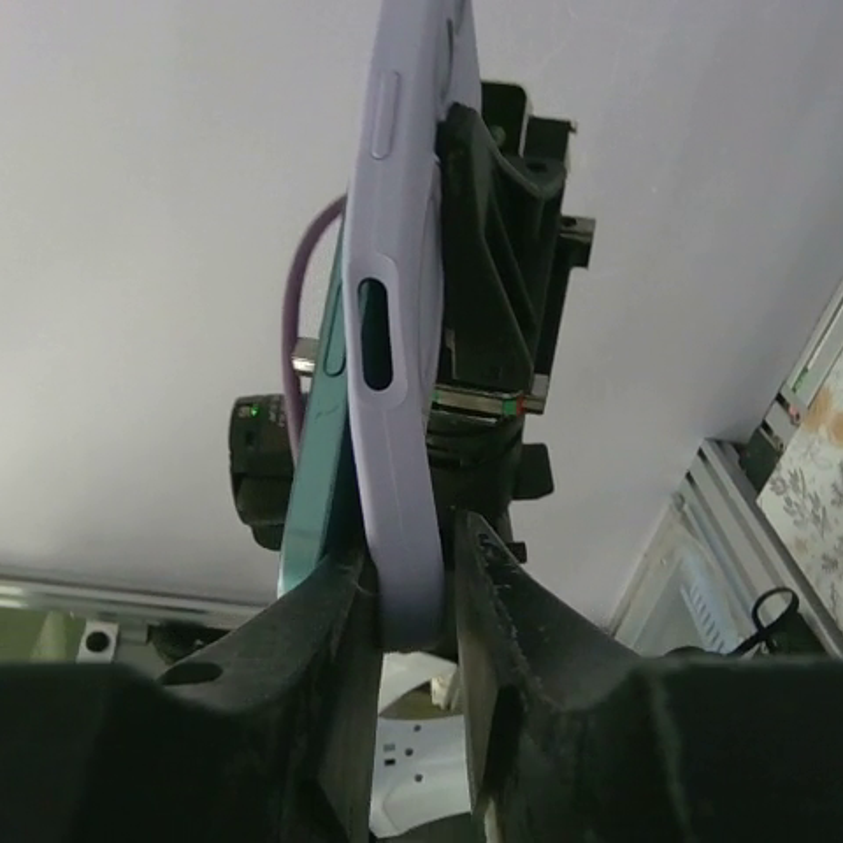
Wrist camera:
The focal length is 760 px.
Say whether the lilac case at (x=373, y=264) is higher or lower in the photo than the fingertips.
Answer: higher
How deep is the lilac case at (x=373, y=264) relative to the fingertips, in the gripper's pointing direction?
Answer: 2.0cm
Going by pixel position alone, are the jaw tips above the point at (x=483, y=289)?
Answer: no
